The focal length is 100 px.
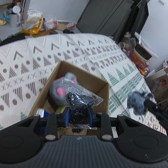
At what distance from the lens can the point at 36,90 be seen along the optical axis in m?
0.260

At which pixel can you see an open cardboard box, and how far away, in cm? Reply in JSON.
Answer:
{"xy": [105, 98], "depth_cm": 24.7}

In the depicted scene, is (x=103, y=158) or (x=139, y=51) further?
(x=139, y=51)

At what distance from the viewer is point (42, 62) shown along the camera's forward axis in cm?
31.8

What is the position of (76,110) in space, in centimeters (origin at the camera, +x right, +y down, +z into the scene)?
(-1.1, 3.8, 13.3)

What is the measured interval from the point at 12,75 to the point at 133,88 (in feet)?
1.820

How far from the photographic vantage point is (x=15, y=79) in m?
0.243

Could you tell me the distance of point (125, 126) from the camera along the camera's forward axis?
7.1cm

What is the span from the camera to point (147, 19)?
70.9cm

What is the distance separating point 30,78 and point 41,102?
0.392 feet

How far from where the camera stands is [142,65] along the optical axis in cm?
66.1

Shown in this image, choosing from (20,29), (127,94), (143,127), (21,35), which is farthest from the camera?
(20,29)

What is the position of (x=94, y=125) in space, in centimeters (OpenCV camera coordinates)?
(1.2, 4.5, 9.8)

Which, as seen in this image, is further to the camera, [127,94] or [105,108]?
[127,94]

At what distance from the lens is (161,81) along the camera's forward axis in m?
0.763

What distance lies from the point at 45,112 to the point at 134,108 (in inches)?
7.75

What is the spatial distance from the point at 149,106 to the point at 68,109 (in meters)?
0.169

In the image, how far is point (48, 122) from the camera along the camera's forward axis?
0.077m
